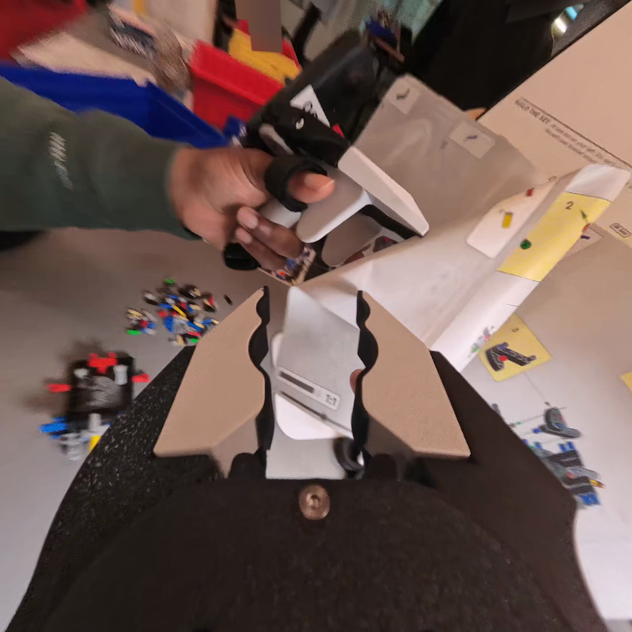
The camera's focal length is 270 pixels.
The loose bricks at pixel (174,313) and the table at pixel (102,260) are 0.135 meters apart.
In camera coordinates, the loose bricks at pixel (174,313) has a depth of 0.384 meters.
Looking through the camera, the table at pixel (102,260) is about 0.392 meters away.
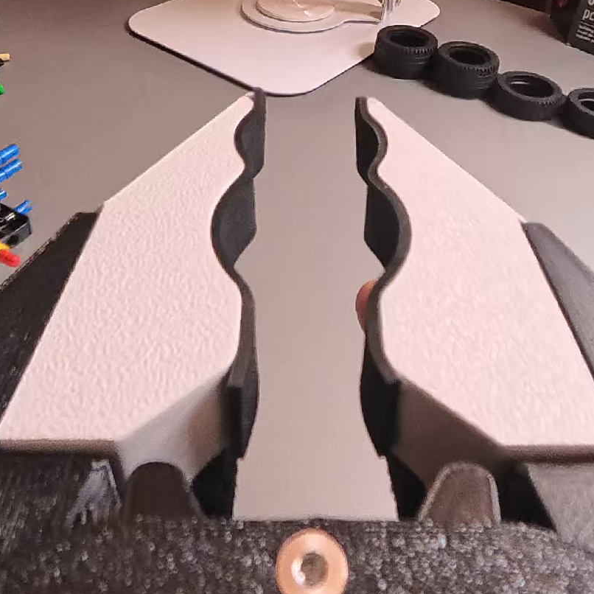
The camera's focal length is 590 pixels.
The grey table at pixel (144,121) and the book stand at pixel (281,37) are 0.140 meters apart.
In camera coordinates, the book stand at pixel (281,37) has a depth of 0.405 meters.
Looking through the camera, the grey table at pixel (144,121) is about 0.331 meters away.
